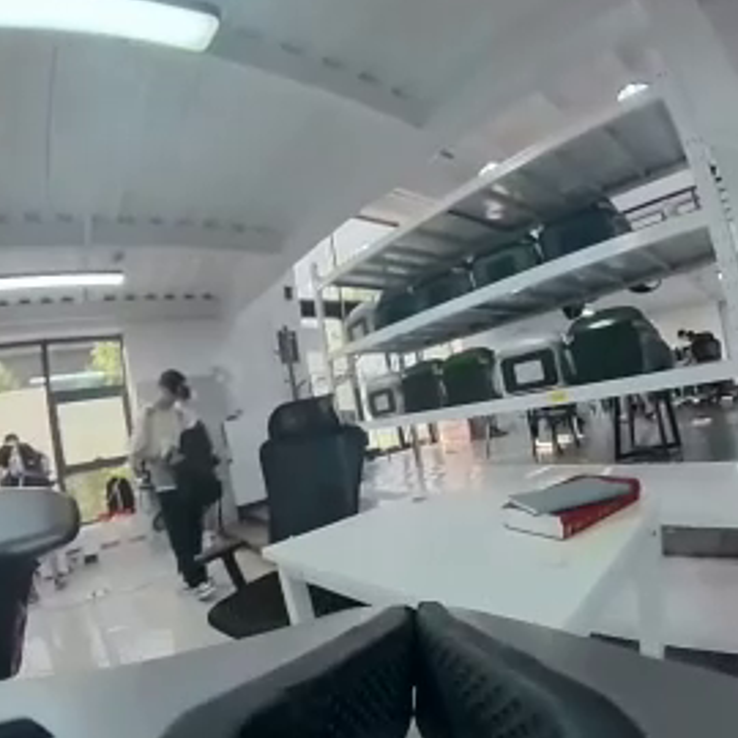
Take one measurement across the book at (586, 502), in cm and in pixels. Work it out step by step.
Real span ≈ 29.4 cm
Edges: (508, 527), (638, 486)
Span in the image = √((638 − 508)² + (527 − 486)²) = 136 px
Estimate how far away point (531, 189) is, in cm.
163.9
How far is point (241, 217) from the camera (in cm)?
341.8
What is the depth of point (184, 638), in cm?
233.0
